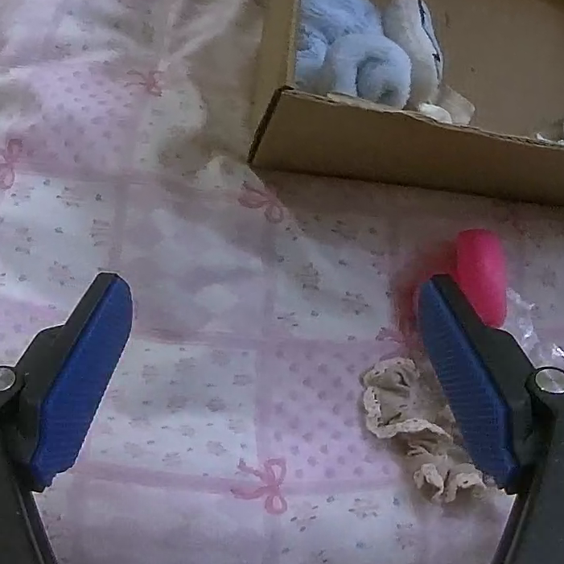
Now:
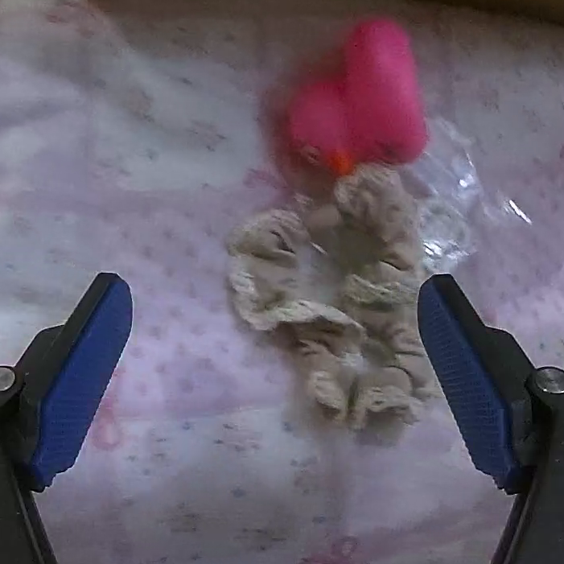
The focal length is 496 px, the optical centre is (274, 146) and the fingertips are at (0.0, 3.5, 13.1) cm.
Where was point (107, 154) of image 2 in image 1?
[283, 310]
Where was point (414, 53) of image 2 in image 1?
[503, 254]
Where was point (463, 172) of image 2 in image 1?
[525, 329]
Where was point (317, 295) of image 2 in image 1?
[422, 416]
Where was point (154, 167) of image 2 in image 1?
[316, 322]
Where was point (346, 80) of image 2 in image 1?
[455, 273]
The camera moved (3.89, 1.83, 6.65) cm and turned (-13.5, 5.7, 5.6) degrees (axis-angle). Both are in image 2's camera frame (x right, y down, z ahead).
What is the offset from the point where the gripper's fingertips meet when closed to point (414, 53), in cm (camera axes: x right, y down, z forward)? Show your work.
Match in image 1: (503, 254)
Lens distortion: too large to triangulate
Estimated depth: about 17.6 cm
Right of the camera: about 5.2 cm
Down from the camera: about -3.5 cm
Offset = (right, down, depth) - fingertips = (5.2, -3.5, 17.6) - (0.0, 3.5, 13.1) = (5.2, -7.0, 4.5) cm
If I closed now, would that point be between the fingertips? no
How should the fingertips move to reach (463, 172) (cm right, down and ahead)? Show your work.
Match in image 1: (525, 329)
Lens distortion: too large to triangulate
Estimated depth: about 17.0 cm
Right of the camera: about 6.8 cm
Down from the camera: about 0.9 cm
Offset = (right, down, depth) - fingertips = (6.8, 0.9, 17.0) - (0.0, 3.5, 13.1) = (6.8, -2.6, 3.9) cm
If I closed now, would that point be between the fingertips? no
